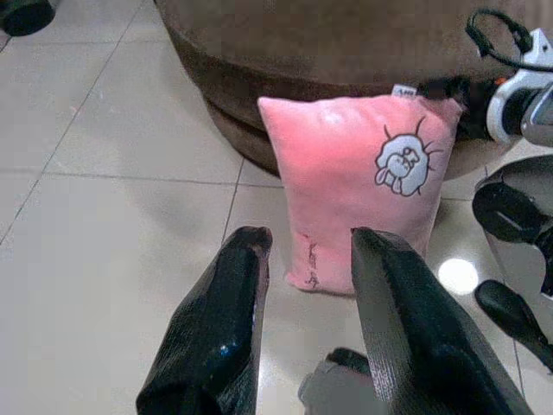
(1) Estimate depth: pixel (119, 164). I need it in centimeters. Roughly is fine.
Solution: 91 cm
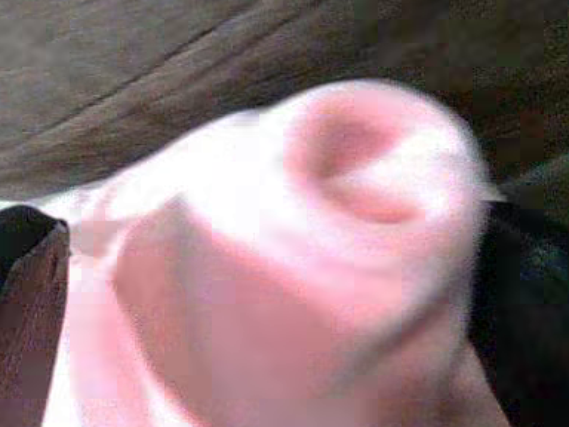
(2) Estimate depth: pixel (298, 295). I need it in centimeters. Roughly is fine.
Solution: 9 cm
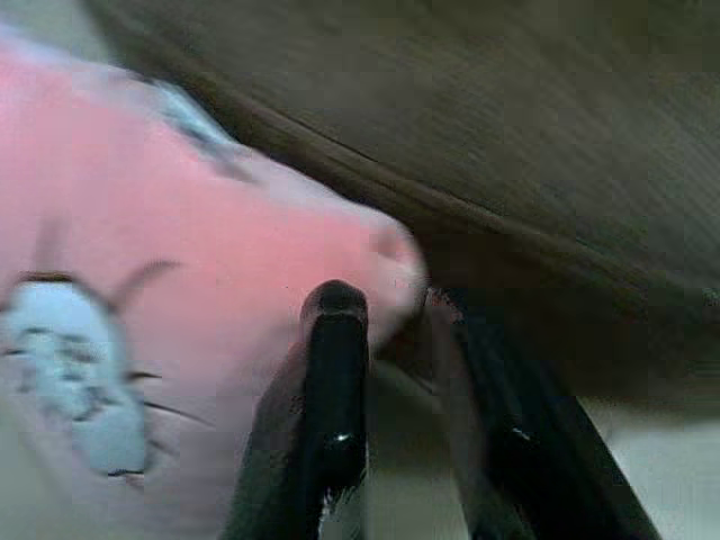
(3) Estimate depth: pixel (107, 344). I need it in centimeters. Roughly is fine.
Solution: 16 cm
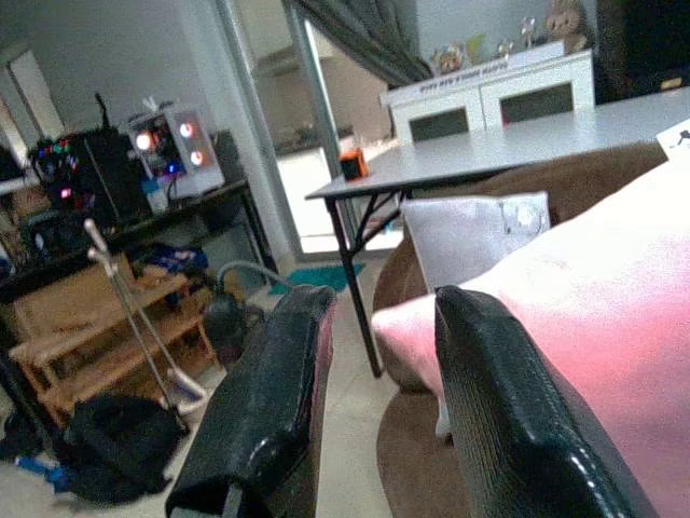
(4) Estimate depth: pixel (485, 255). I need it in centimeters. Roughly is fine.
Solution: 72 cm
